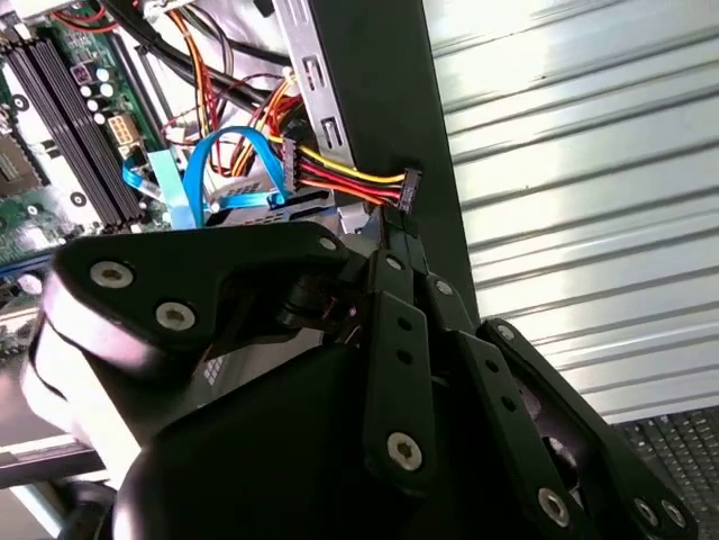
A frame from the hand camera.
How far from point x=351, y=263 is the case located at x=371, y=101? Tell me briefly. 7.1 cm
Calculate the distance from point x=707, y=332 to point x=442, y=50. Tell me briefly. The distance is about 36.9 cm.
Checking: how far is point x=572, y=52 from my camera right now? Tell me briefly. About 30.6 cm from the camera.
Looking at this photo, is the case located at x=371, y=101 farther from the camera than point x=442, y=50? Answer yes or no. No
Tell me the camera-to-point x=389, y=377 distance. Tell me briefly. Around 7.8 cm.
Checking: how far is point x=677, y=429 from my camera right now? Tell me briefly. Depth: 52.1 cm.
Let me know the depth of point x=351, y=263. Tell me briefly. Somewhere near 12.1 cm.
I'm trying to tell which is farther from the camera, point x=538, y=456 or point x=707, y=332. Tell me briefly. Point x=707, y=332 is farther.
